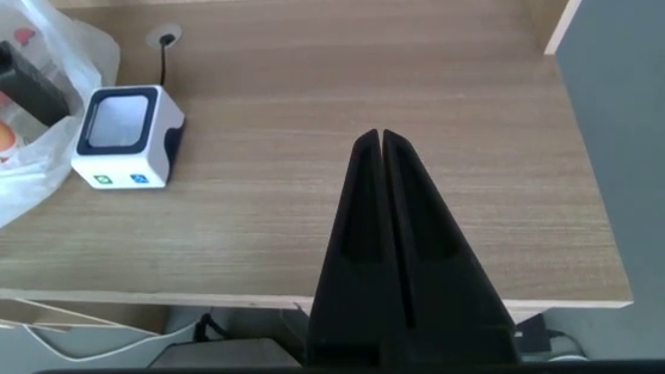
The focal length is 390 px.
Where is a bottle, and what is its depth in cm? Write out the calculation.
Location: (11, 73)
Opposite edges: (0, 90), (27, 61)
Size in the image = sqrt((27 - 0)^2 + (90 - 61)^2) = 40 px
Actual size ≈ 4.9 cm
Distance from the camera = focal length * actual size / size in the image = 390 * 4.9 / 40 = 47.8 cm
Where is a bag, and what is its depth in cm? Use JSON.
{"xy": [73, 53], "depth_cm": 51.6}
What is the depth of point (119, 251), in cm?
42.8
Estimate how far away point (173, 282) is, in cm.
40.9
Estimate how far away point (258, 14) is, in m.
0.624
